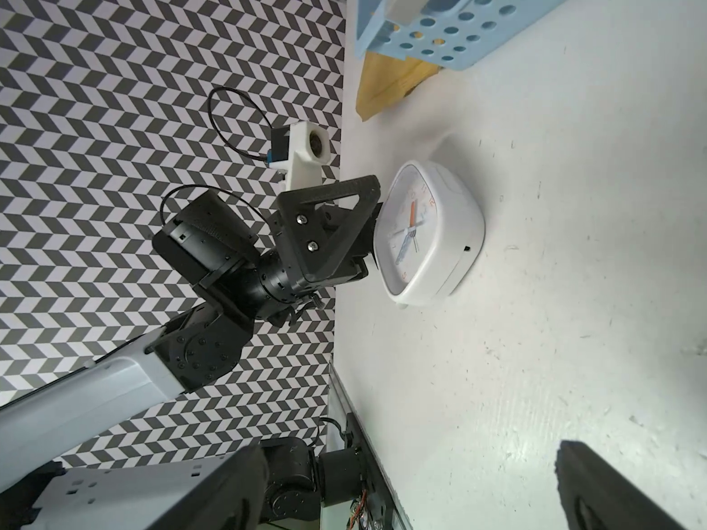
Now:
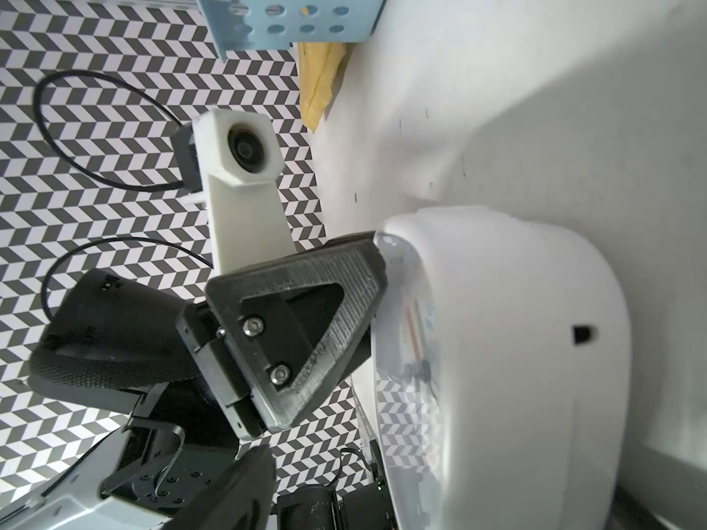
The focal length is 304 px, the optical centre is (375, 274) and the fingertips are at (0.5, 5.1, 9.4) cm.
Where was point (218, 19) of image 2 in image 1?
[375, 29]
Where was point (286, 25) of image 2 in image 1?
[415, 45]
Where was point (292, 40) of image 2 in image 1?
[411, 55]
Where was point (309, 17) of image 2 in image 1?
[435, 46]
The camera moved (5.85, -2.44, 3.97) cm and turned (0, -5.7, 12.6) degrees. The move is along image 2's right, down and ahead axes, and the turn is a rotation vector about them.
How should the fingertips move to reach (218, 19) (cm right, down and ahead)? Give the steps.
In image 1: (375, 29)
Lens distortion: small
Corrected for the turn = (375, 29) rotated by (0, 5.7, -12.6) degrees = (352, 33)
Shift in x = 352 - 218 = 134 px
Pixels from centre = 352 - 375 = -23 px
Depth = (focal length * move right - pixels from centre * move ahead) / shift = (304 * 5.85 - (-23) * 3.97) / 134 = (1778.4 - (-91.31)) / 134 = 1869.71 / 134 = 14.0 cm
Right of the camera ~ -7.3 cm
Down from the camera ~ -11.0 cm
From the fingertips = (right, down, depth) - fingertips = (-7.3, -11.0, 14.0) - (0.5, 5.1, 9.4) = (-7.8, -16.1, 4.6) cm
Between the fingers? no
